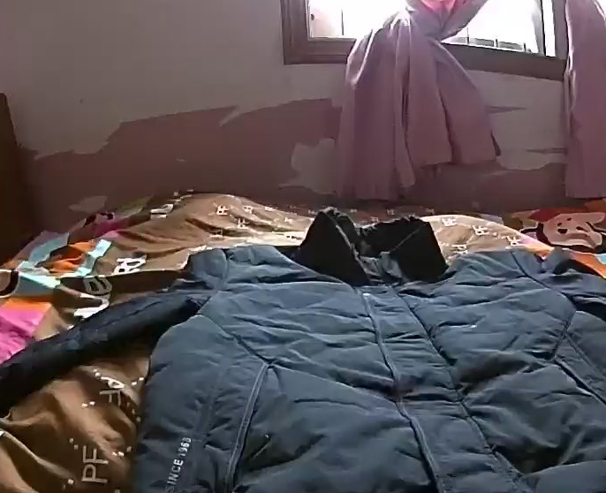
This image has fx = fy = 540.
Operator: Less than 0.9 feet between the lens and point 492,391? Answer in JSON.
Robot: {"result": false}
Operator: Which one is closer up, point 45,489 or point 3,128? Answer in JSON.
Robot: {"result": "point 45,489"}
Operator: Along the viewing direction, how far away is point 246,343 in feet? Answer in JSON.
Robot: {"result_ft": 1.7}
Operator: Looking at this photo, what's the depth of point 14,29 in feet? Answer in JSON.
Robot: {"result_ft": 4.9}
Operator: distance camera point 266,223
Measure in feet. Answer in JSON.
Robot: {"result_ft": 4.0}
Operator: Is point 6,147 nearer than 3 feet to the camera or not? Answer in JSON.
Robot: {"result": false}
